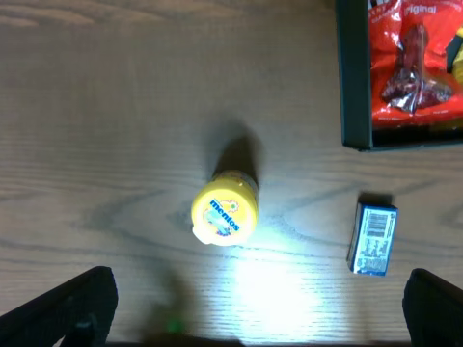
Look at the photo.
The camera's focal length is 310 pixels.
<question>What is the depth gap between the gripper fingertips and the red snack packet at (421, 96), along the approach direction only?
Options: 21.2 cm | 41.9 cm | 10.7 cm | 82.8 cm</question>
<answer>21.2 cm</answer>
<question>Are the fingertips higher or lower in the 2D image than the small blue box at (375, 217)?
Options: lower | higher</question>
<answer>lower</answer>
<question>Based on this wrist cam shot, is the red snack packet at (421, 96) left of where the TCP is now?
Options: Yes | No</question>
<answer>No</answer>
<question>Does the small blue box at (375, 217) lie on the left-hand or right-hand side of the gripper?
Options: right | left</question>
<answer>right</answer>
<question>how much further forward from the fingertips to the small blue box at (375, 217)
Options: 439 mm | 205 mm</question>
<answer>205 mm</answer>
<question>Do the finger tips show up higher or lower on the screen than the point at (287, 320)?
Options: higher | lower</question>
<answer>higher</answer>
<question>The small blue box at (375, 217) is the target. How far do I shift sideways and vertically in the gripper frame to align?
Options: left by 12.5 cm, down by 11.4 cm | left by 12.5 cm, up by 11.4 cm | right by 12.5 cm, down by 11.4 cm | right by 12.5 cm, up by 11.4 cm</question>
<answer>right by 12.5 cm, down by 11.4 cm</answer>
